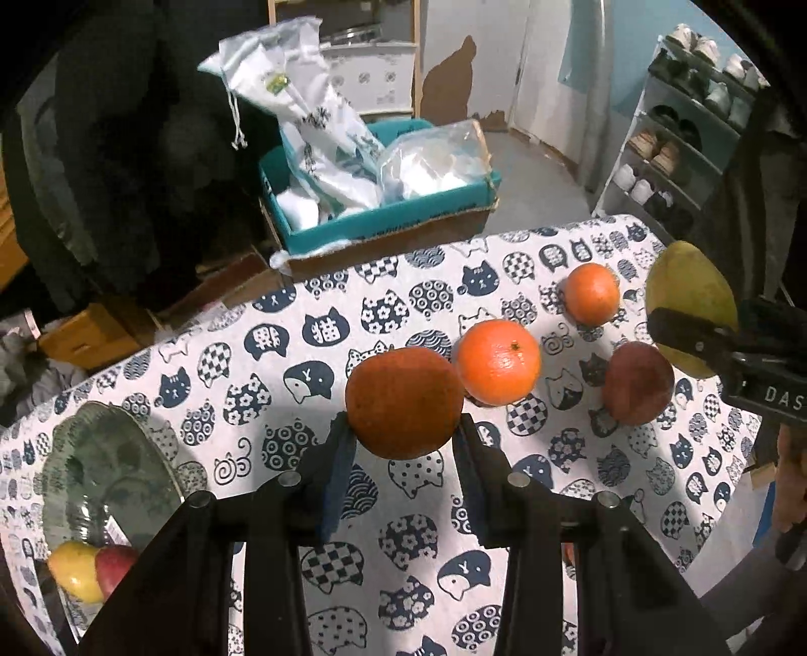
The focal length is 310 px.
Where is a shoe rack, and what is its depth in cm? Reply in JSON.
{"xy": [615, 199], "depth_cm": 91.2}
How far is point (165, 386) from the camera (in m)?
0.216
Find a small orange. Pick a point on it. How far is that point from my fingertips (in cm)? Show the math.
Where the fingertips would meet: at (400, 421), depth ≈ 13.1 cm
Small orange: at (497, 361), depth ≈ 20.4 cm
Ahead = object depth − fingertip depth = 20.4 − 13.1 = 7.3 cm
Right of the fingertips ≈ 6.6 cm
Down from the fingertips ≈ -2.1 cm
Total distance = √(ahead² + right² + down²) = √(7.3² + 6.6² + (-2.1)²) = 10.1 cm
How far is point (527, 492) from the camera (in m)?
0.070
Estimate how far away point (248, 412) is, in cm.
20.0
